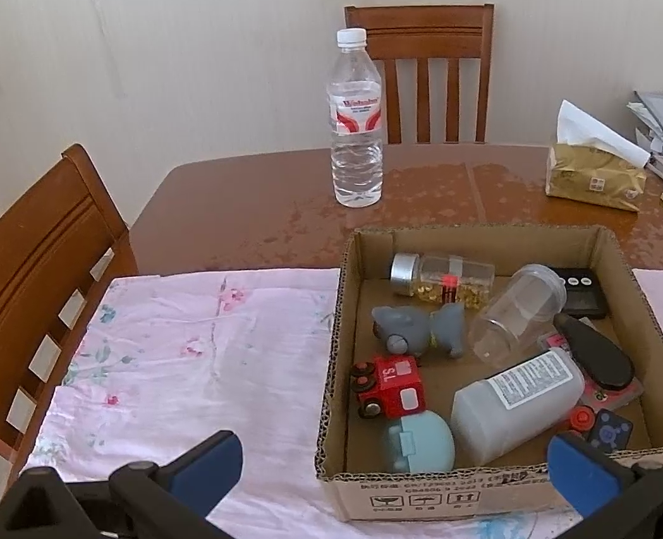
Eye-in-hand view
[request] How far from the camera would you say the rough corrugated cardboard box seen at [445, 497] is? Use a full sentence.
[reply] The rough corrugated cardboard box seen at [445, 497] has a depth from the camera of 10.0 inches.
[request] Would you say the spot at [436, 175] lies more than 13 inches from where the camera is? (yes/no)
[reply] yes
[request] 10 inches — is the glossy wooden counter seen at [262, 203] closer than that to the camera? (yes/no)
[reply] no
